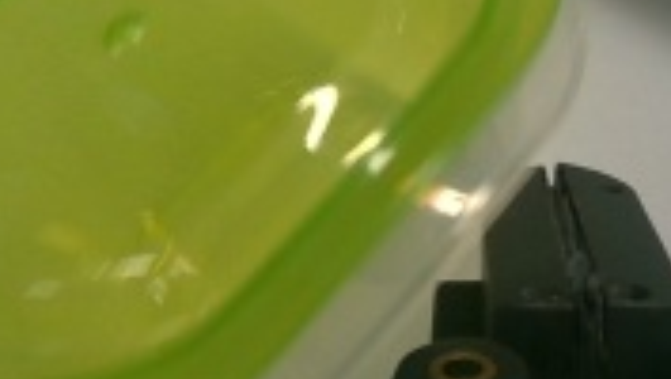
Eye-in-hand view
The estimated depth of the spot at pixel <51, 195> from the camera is 0.181 m.
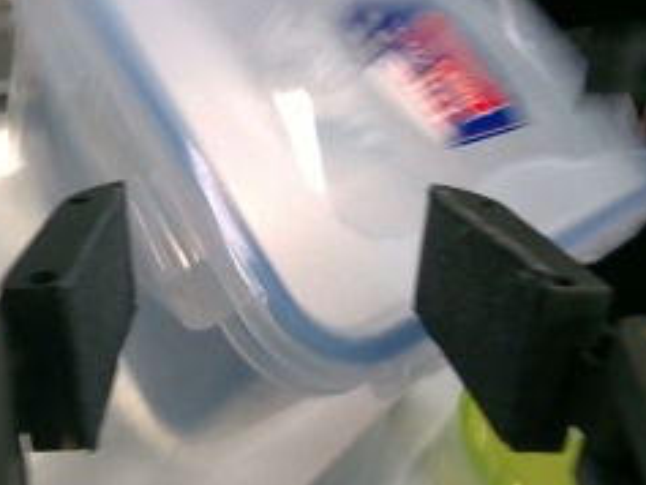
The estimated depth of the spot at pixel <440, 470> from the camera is 0.439 m.
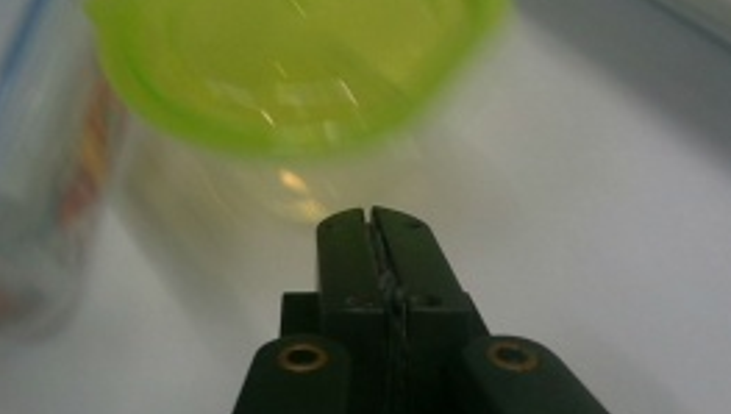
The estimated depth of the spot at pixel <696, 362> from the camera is 0.168 m.
